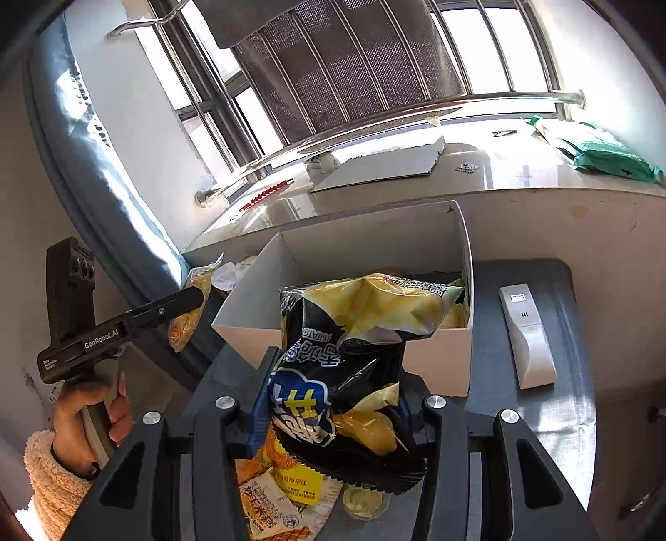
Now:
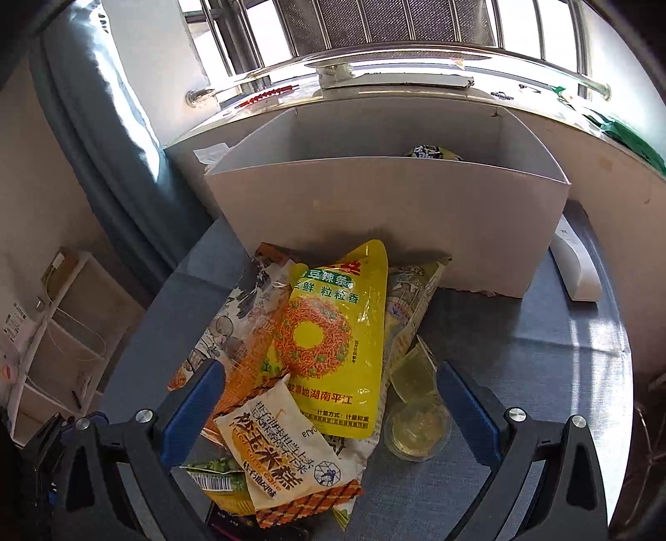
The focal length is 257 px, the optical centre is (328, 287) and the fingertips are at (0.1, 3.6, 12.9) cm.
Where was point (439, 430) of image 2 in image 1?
[378, 501]
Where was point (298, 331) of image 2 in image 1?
[276, 442]
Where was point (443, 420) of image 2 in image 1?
[381, 495]
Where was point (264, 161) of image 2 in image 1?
[259, 294]
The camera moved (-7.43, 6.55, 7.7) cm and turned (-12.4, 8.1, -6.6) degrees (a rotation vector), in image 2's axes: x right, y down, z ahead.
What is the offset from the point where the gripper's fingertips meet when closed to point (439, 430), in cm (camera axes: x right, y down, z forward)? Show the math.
Match in image 1: (378, 501)
Lens distortion: too large to triangulate
Estimated depth ≈ 13.8 cm
Right of the camera ≈ 7.3 cm
Down from the camera ≈ 9.4 cm
From the fingertips = (right, down, depth) − fingertips = (7.3, 9.4, 13.8) − (0.1, 3.6, 12.9) = (7.2, 5.8, 0.9) cm
If I closed now, would that point be between the fingertips? no
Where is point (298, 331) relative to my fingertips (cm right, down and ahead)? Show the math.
Match in image 1: (276, 442)
Lens distortion: too large to triangulate
Estimated depth ≈ 14.1 cm
Right of the camera = (x − centre x) × depth / focal length = (298 − 328) × 14.1 / 257 = -1.6 cm
Down from the camera = (y − centre y) × depth / focal length = (331 − 287) × 14.1 / 257 = 2.4 cm
From the fingertips = (right, down, depth) − fingertips = (-1.6, 2.4, 14.1) − (0.1, 3.6, 12.9) = (-1.7, -1.2, 1.2) cm
If I closed now, would that point be between the fingertips? maybe
